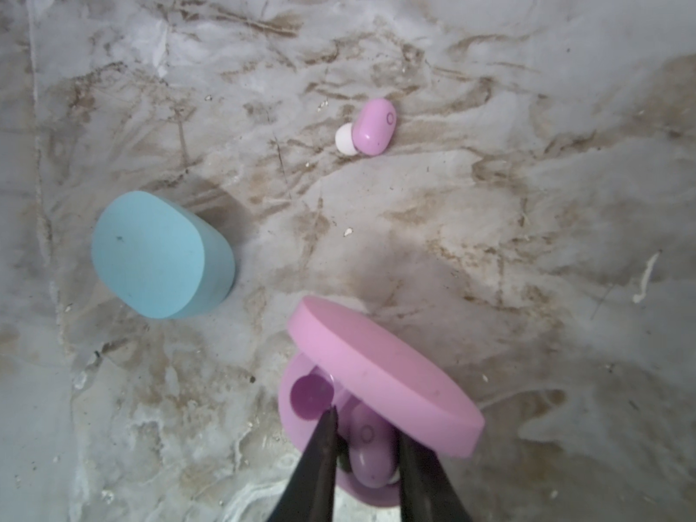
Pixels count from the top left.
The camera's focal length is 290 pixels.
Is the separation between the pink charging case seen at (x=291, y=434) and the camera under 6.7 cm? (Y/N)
N
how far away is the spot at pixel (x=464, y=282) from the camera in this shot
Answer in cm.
11.2 cm
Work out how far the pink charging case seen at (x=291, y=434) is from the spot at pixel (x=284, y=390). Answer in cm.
1.4 cm
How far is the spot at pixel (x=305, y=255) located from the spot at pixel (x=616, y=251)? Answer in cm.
12.0 cm
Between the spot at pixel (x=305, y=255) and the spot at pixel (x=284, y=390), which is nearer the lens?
the spot at pixel (x=284, y=390)
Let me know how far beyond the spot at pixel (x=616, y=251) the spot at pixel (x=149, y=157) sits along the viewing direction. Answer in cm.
6.4 cm
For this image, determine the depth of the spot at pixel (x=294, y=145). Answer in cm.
14.0 cm
